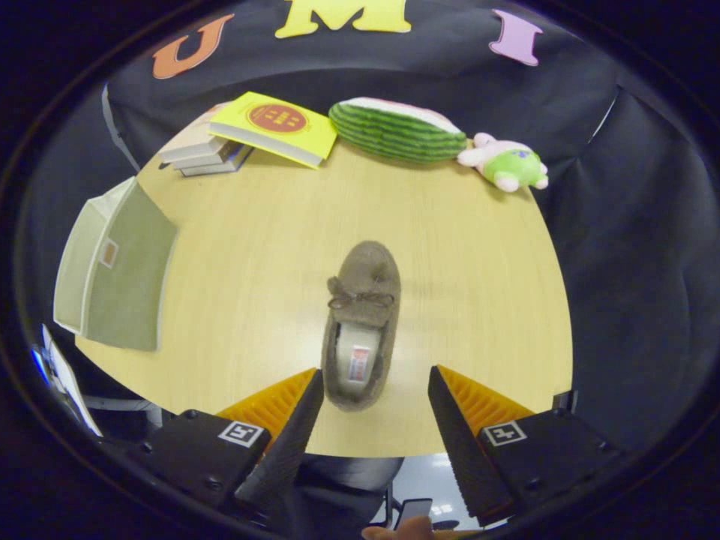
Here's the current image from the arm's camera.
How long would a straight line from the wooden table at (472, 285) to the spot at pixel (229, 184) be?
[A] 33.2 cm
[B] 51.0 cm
[B]
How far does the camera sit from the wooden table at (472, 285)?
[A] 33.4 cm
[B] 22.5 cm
[A]
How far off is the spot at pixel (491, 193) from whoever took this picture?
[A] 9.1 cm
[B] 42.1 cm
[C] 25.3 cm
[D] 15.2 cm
[B]
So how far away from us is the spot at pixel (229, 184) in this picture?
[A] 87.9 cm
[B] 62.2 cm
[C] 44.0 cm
[C]
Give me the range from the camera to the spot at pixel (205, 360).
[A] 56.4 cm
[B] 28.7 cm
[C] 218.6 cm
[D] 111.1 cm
[B]
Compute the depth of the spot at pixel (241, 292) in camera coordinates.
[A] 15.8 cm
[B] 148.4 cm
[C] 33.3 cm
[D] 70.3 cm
[C]
